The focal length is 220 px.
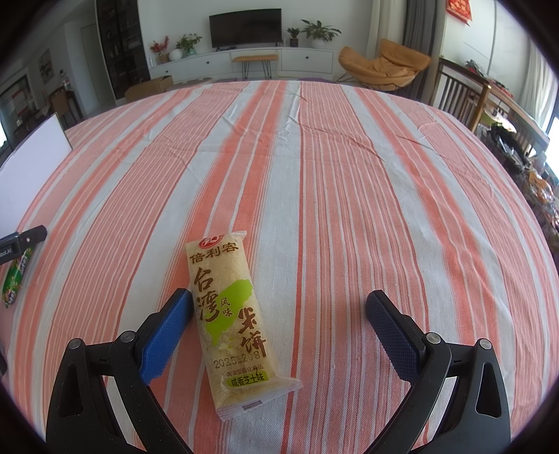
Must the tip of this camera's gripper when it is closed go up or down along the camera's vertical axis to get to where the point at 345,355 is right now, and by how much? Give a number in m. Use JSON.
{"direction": "down", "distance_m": 0.027}

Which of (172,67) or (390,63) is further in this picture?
(172,67)

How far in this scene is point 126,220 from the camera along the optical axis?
0.503 feet

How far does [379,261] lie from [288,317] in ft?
0.223

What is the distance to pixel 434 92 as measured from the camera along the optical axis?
4.298ft

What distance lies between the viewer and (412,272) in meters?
0.121

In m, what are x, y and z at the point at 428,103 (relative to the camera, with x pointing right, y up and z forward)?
(1.511, 1.283, 1.458)

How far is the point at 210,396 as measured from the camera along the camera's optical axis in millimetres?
82

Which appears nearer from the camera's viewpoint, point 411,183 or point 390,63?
point 411,183

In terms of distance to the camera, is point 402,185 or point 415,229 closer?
point 415,229

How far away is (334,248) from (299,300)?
41 mm

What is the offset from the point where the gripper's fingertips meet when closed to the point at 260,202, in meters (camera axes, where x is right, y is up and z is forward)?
(-0.013, 0.059, 0.030)

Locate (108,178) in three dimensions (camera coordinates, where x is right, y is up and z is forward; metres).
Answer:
(-0.200, 0.063, 0.193)

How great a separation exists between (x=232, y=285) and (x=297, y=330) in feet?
0.135

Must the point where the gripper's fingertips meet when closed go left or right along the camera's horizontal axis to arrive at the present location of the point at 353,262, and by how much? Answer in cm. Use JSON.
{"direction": "right", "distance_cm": 4.7}

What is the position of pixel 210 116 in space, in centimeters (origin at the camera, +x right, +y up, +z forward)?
(-9.4, 16.5, 26.5)

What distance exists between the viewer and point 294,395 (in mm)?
83

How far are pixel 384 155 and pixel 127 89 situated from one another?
3.643 m

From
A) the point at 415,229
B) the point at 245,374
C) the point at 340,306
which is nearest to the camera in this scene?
the point at 245,374

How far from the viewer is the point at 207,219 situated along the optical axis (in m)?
0.150

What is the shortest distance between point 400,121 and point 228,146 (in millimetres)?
262

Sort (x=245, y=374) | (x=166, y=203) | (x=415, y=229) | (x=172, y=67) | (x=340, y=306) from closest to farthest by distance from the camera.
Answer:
(x=245, y=374) < (x=340, y=306) < (x=415, y=229) < (x=166, y=203) < (x=172, y=67)

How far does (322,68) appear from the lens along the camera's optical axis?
192.7 cm

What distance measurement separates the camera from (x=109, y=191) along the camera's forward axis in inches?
7.04

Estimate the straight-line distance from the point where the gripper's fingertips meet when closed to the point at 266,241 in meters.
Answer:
0.033

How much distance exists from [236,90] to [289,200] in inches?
12.45

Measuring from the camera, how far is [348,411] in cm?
7.6
